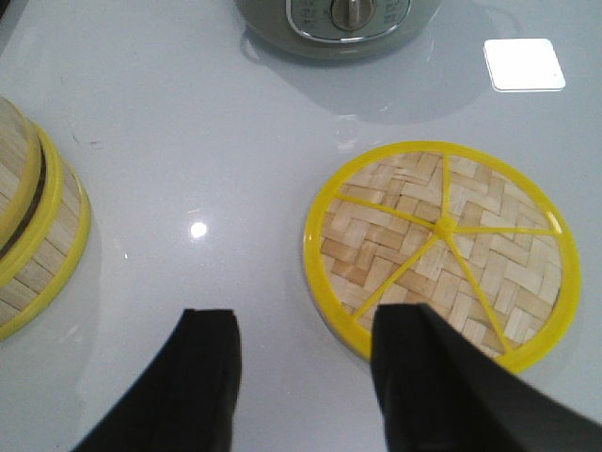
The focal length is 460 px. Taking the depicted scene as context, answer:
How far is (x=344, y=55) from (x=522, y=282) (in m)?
0.29

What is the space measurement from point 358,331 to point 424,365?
269 millimetres

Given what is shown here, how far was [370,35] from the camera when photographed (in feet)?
1.53

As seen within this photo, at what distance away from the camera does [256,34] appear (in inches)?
22.01

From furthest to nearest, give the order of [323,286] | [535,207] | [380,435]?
[535,207] → [323,286] → [380,435]

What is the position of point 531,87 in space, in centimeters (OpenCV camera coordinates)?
(24.9, -13.6, 49.8)

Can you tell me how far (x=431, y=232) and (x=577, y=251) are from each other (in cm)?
12.2

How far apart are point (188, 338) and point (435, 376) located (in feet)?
0.16

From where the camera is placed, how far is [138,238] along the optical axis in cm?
42.1

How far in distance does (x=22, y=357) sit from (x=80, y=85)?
30.2cm

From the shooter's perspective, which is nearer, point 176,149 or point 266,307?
point 266,307

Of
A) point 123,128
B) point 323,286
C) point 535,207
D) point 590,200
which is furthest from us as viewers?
point 123,128

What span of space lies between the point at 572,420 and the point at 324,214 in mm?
338

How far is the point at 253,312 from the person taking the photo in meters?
0.38

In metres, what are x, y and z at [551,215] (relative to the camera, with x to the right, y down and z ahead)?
(0.214, 0.000, 0.394)

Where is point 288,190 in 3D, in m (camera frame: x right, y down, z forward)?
(-0.009, -0.023, 0.442)

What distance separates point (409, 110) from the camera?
0.49m

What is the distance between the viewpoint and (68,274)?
15.63 inches

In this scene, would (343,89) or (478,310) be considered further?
(343,89)

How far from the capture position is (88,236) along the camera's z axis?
0.42 m

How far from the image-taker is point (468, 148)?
436 mm

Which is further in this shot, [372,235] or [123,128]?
[123,128]

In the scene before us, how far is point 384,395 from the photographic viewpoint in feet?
0.32
